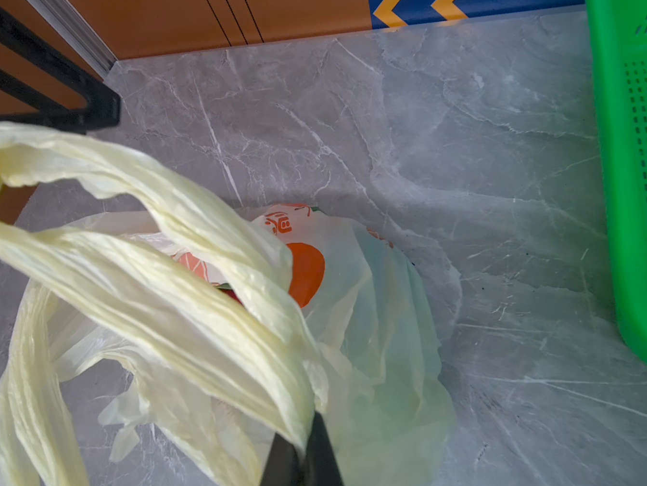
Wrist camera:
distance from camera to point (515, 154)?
About 34.7 cm
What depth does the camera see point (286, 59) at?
About 51.8 cm
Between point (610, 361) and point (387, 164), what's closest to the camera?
Point (610, 361)
